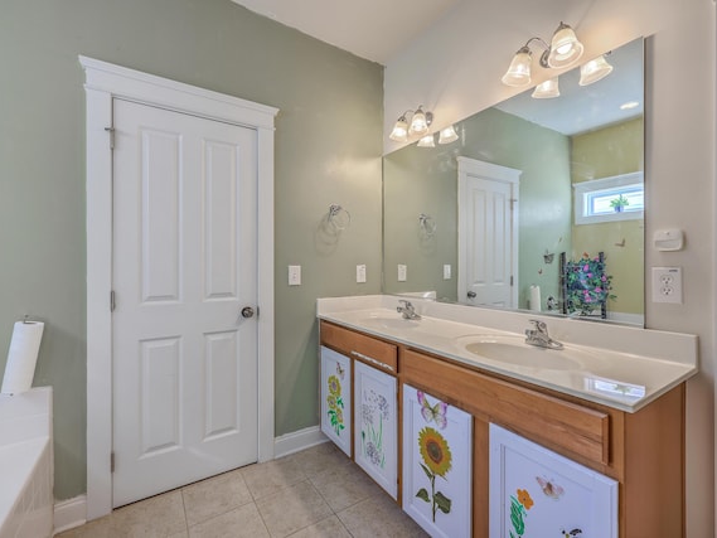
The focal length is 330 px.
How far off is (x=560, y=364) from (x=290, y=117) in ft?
6.21

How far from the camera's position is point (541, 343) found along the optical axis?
1368 mm

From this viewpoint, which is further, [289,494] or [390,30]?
[390,30]

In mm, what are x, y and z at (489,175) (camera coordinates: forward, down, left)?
(1760, -490, -688)

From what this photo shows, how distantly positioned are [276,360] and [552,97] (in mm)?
1922

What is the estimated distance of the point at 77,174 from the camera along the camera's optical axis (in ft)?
4.80

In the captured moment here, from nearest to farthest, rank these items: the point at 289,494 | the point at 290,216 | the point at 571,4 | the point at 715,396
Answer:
1. the point at 715,396
2. the point at 571,4
3. the point at 289,494
4. the point at 290,216

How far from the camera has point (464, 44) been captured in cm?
182

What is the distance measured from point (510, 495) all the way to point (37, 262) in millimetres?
2003

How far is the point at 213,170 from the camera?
5.86 feet

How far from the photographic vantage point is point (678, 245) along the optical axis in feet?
3.56

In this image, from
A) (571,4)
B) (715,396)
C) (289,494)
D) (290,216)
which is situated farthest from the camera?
(290,216)

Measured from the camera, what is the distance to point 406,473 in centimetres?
144

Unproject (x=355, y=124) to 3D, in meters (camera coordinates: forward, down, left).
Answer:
(2.29, -0.99, 0.02)

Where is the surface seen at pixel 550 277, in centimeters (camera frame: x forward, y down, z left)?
(146, 4, -84)

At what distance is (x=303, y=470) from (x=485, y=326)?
1.28 meters

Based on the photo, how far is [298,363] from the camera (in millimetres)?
2078

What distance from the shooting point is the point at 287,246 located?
202cm

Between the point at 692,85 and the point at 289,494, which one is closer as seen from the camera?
the point at 692,85

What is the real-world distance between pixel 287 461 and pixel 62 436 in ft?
3.57

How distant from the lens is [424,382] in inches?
53.0

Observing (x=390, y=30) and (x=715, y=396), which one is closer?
(x=715, y=396)

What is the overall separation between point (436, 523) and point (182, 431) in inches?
50.9
